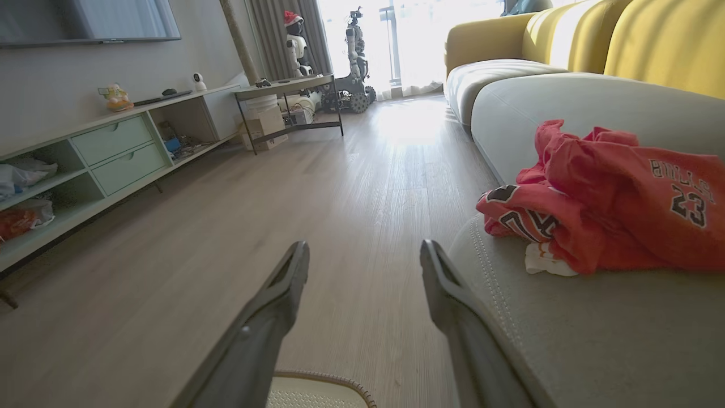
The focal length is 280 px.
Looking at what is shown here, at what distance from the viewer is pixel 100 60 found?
1.679 m

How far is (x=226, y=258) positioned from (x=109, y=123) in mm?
1006

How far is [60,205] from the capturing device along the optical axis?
4.503 ft

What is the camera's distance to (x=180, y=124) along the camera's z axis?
6.964 feet

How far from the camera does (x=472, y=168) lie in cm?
139.7

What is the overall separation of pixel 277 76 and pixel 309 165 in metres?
2.247

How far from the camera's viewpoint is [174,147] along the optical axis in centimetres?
191.8

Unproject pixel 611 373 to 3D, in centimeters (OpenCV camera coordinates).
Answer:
(18.5, 12.5, 20.2)

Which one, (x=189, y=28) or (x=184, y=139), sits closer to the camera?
(x=184, y=139)

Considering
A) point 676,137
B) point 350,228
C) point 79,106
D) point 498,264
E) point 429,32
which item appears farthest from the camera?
point 429,32

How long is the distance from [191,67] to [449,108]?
7.546ft

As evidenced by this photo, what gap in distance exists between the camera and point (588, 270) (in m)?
0.248

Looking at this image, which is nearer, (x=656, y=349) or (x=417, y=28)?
(x=656, y=349)

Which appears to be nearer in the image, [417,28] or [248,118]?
[248,118]

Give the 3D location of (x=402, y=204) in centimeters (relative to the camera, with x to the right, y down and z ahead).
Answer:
(17.5, 0.3, 119.8)

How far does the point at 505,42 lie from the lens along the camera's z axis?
2.331 metres

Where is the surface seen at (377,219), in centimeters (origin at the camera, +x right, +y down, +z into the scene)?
(6.5, 5.9, 113.0)

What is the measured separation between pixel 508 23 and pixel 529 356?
2.794m

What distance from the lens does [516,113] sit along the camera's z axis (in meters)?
0.943

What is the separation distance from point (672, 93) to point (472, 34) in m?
2.037

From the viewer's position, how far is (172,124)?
2145mm

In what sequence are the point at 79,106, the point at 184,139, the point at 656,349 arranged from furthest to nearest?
the point at 184,139 → the point at 79,106 → the point at 656,349

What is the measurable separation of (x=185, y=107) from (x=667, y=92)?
2.529 meters
